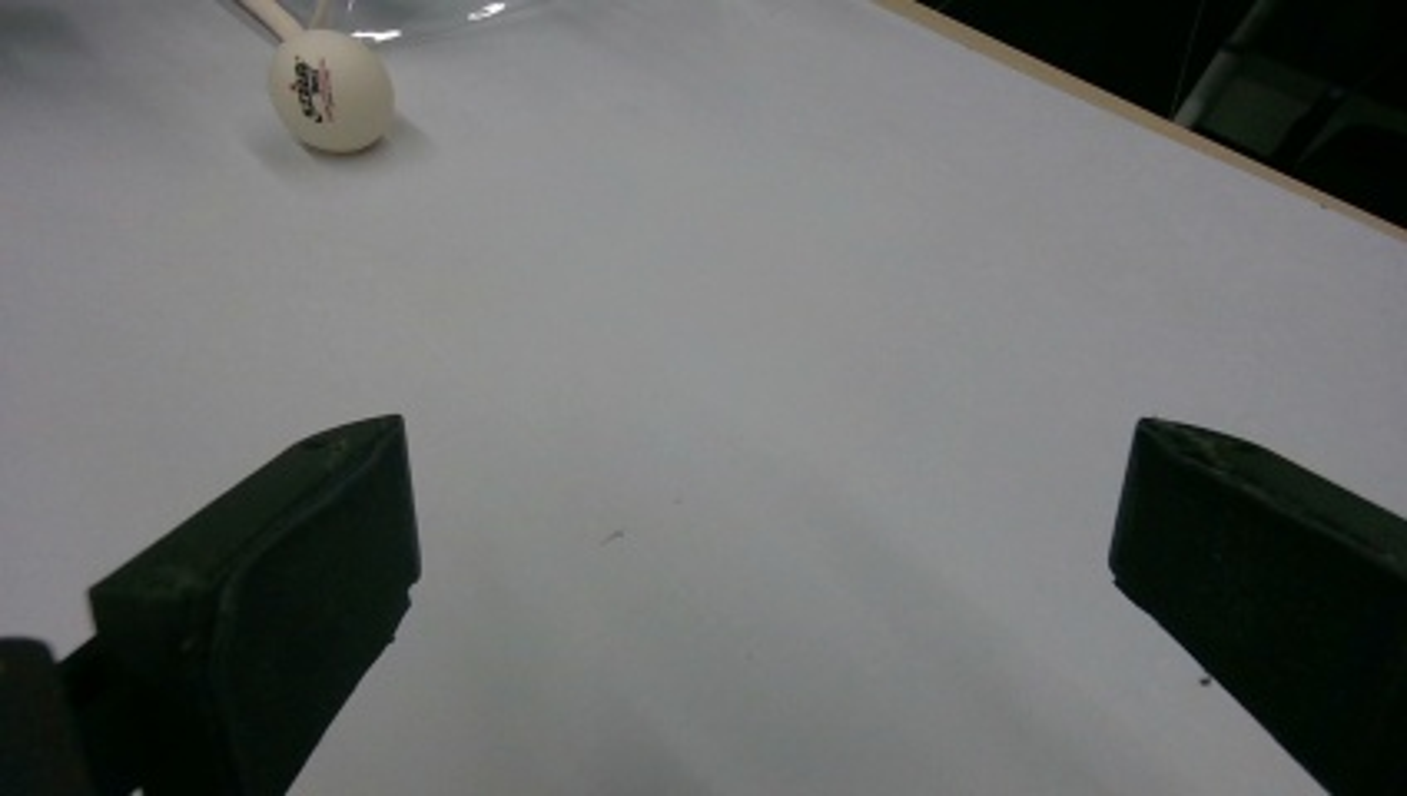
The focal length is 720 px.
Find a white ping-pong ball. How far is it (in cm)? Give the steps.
Pixel: (330, 91)
Edge pixels: (284, 117), (381, 59)
Span in the image = √((381 − 284)² + (117 − 59)²) = 113 px
Real span ≈ 3.8 cm
Distance = focal length × real span ÷ span in the image = 720 × 3.8 ÷ 113 = 24.2 cm
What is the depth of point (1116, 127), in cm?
38.1
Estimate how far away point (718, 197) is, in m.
0.279
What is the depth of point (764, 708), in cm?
15.2
